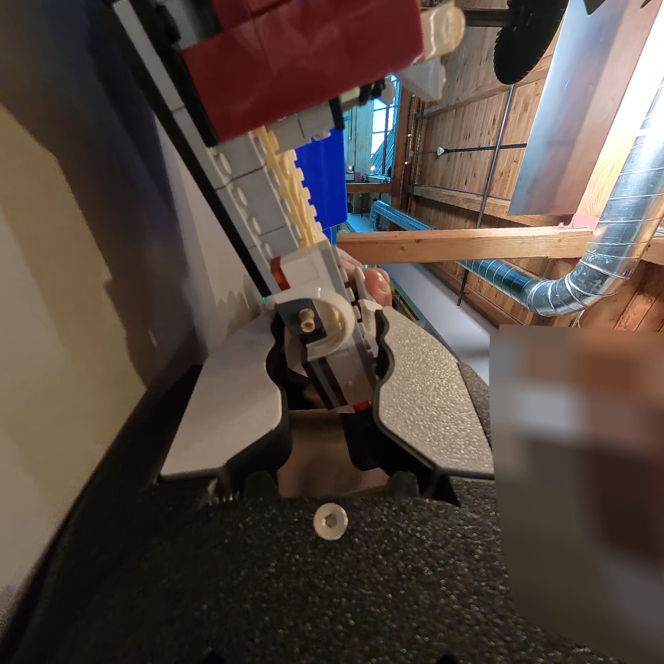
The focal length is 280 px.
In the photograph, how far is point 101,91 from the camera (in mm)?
72

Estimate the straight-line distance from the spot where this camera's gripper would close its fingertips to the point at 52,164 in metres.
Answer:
0.11

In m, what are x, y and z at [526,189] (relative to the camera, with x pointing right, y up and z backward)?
(1.347, 0.986, -1.925)

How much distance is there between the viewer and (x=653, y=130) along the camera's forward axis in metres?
1.35

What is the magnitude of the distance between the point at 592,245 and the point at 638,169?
39.2 cm

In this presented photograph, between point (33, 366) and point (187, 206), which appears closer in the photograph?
point (33, 366)

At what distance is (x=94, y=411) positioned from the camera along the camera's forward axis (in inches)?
2.50

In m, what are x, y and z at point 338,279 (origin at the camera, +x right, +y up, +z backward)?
(0.002, 0.016, -0.087)

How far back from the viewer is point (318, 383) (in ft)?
0.37

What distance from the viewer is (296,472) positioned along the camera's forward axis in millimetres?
311

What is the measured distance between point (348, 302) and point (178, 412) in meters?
0.06

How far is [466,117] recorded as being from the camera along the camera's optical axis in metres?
4.16

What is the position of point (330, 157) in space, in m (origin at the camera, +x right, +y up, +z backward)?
(-0.002, 0.206, -0.329)

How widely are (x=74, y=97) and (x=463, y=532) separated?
0.396ft

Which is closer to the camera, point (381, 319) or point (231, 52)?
point (231, 52)

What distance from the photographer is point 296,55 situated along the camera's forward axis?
0.171 feet

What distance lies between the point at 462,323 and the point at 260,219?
3.81 metres

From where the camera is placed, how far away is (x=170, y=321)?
0.329 feet

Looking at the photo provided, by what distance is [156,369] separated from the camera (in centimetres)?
8.9

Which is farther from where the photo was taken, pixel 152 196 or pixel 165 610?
pixel 152 196

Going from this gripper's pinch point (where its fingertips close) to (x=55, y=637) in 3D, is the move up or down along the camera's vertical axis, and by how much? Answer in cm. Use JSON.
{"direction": "down", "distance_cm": 5.4}

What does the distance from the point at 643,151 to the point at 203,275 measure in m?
2.24

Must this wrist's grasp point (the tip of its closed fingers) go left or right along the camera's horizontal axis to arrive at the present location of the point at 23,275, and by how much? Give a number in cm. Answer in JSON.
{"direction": "left", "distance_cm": 5.4}

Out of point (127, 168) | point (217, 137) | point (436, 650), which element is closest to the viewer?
point (436, 650)

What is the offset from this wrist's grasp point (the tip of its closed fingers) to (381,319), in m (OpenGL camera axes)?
(0.022, -0.004, 0.026)

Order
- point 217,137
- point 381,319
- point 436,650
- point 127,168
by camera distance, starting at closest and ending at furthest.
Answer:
point 436,650 < point 217,137 < point 127,168 < point 381,319

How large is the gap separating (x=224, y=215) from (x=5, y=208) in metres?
0.04
